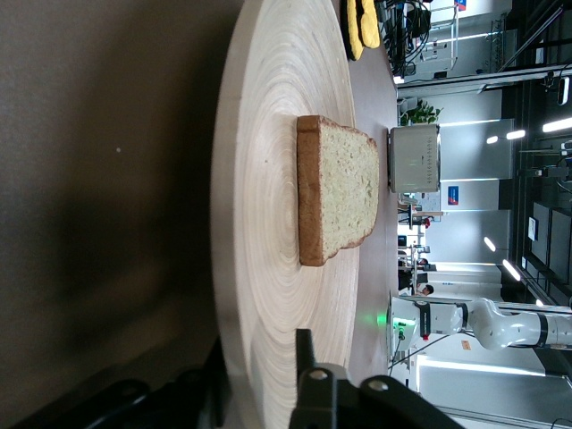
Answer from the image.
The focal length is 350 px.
Pixel (105, 13) sits 12 centimeters from the camera.
From the lens, pixel (14, 30) is about 9 centimeters away.
The camera sees pixel (519, 340) at a depth of 111 centimeters.
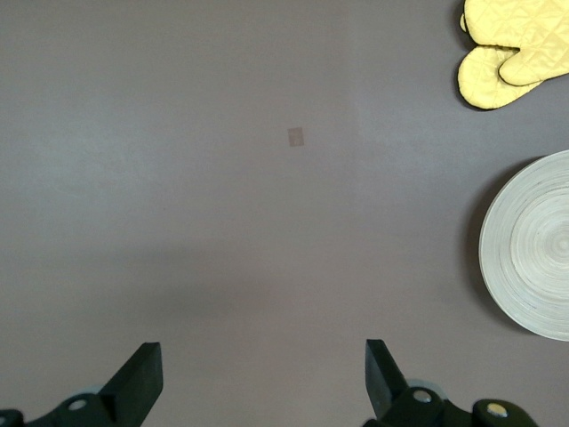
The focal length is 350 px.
Pixel (371, 244) sits 57 centimeters from the camera.
From the lens, pixel (384, 193) is about 56 centimeters away.
The camera sees pixel (211, 255) at a depth of 58 centimeters.
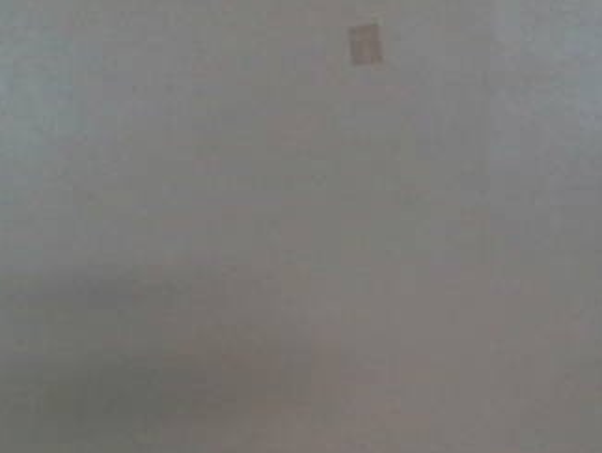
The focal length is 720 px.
Pixel (578, 215) sits 55 centimeters from the camera.
From the lens, pixel (330, 36) is about 56 centimeters away.
The camera sees pixel (506, 118) at a depth of 55 centimeters.
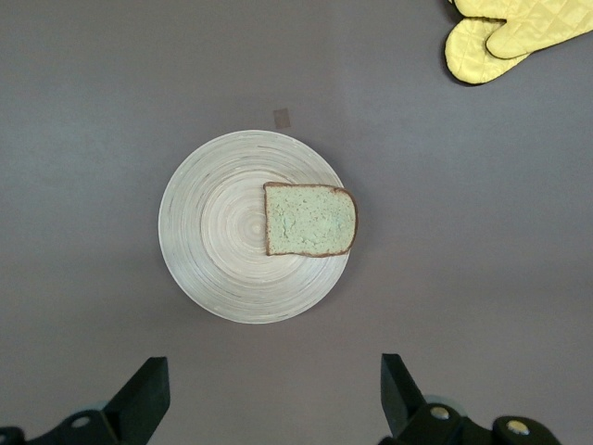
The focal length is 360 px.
Pixel (435, 311) sits 61 centimeters from the camera.
From the lens, pixel (311, 301) is about 57 centimeters away.
The camera sees pixel (494, 286) at a depth of 60 centimeters.
